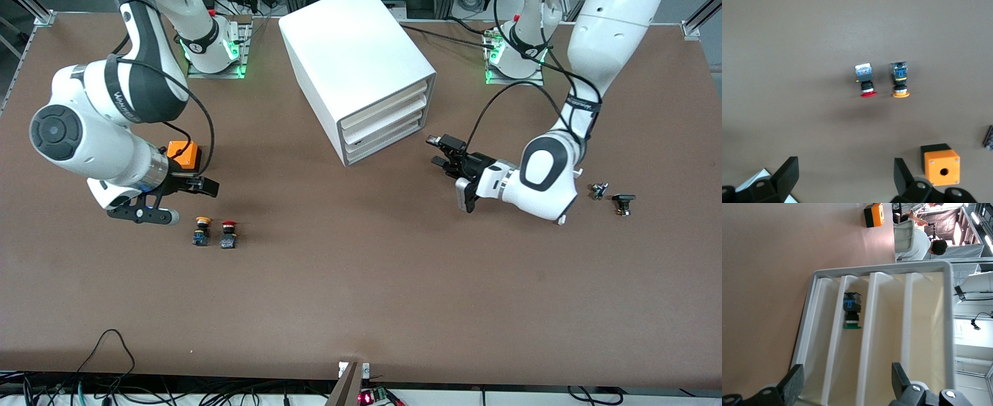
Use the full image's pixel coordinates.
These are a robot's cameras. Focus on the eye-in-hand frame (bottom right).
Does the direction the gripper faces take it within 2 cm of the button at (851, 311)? No.
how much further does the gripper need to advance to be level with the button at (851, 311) 18.7 cm.
